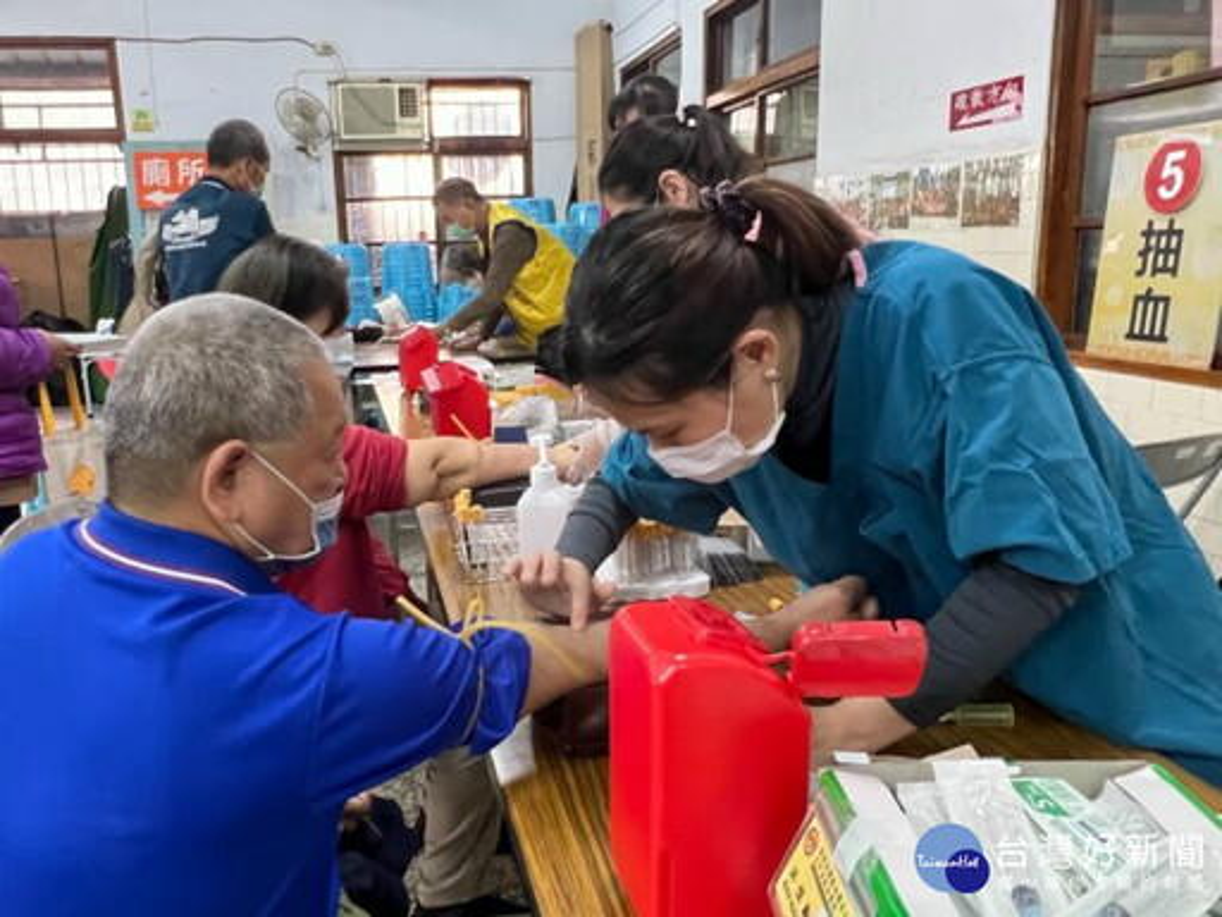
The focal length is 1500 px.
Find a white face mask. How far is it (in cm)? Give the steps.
Pixel: (719, 450)
Edge pixels: (667, 471), (784, 421)
Apparent span = sqrt((784 - 667)^2 + (471 - 421)^2) = 127 px
Real span: about 13.5 cm
Depth = focal length * real span / apparent span = 1500 * 13.5 / 127 = 159.4 cm
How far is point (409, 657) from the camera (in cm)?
144.0
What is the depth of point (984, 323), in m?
1.414
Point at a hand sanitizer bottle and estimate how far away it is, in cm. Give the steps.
Pixel: (542, 505)
Edge pixels: (538, 552), (547, 438)
Apparent span = sqrt((547 - 538)^2 + (552 - 438)^2) = 114 px
Real span: about 15.2 cm
Depth = focal length * real span / apparent span = 1500 * 15.2 / 114 = 200.0 cm
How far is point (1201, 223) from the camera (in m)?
3.027
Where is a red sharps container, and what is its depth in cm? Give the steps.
Pixel: (457, 402)
Edge pixels: (437, 364), (478, 438)
Apparent span = sqrt((478 - 437)^2 + (438 - 364)^2) = 85 px
Real span: about 15.9 cm
Depth = focal length * real span / apparent span = 1500 * 15.9 / 85 = 280.6 cm
